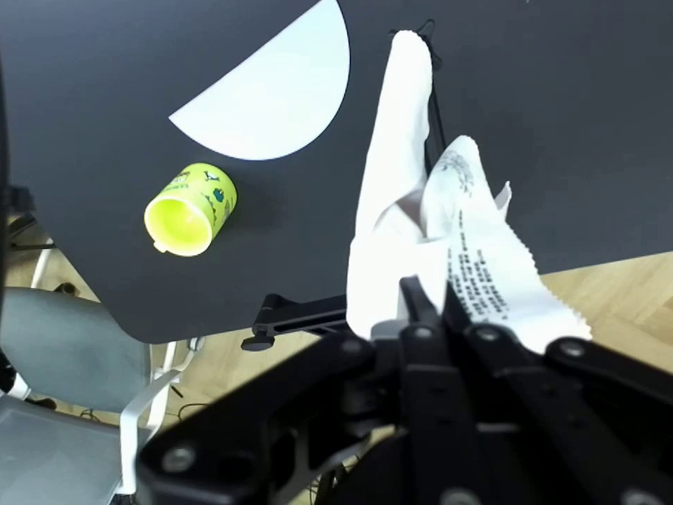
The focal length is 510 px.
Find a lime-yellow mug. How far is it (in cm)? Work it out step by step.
Pixel: (193, 207)
Opposite edges: (156, 247), (227, 176)
Apparent size = √((227 − 156)² + (247 − 176)²) = 100 px
True size ≈ 13.0 cm
Depth = focal length × true size ÷ apparent size = 510 × 13.0 ÷ 100 = 66.3 cm
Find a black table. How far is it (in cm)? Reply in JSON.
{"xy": [606, 134], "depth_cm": 57.0}
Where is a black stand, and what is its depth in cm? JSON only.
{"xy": [305, 316], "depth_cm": 55.1}
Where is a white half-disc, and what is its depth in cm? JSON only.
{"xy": [277, 92], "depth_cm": 60.8}
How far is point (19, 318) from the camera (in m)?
1.462
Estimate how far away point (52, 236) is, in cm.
81.4
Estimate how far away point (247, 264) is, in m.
0.773
